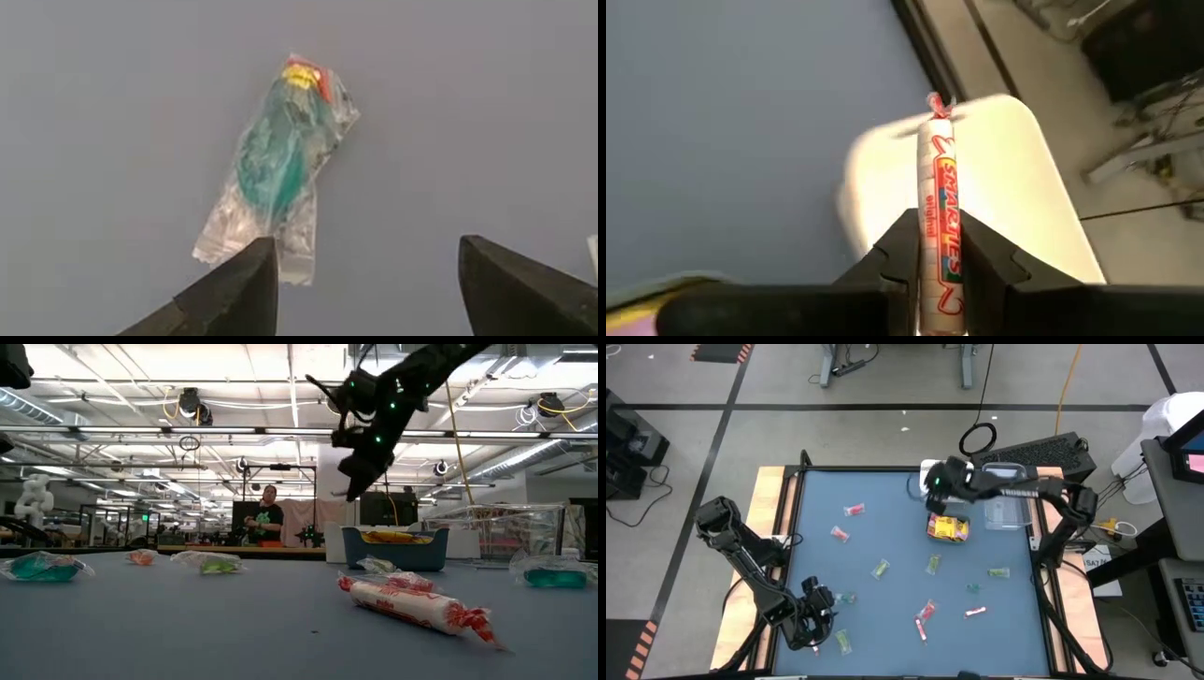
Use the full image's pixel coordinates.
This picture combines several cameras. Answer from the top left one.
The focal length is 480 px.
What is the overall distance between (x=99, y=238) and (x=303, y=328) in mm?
68

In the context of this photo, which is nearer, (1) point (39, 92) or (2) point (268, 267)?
(2) point (268, 267)

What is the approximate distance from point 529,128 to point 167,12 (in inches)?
5.00

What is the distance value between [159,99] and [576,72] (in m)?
0.140

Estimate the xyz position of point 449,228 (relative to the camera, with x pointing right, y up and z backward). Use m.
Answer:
(0.047, -0.019, -0.148)

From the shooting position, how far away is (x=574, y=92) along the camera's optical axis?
15.8 centimetres

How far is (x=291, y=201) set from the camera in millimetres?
143

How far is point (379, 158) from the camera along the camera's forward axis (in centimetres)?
15.3

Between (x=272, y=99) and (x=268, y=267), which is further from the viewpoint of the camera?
(x=272, y=99)

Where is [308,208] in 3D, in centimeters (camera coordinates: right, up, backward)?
(0.3, -1.2, -14.5)

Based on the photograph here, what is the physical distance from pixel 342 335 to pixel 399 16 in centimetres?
10.6

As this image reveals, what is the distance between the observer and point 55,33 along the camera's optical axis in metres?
0.165

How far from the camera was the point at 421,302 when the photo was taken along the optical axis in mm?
142

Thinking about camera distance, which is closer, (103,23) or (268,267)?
(268,267)

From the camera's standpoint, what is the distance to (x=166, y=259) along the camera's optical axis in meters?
0.147

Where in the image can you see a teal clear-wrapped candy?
[278, 159]

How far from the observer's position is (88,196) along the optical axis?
0.497ft

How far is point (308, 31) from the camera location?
164 mm
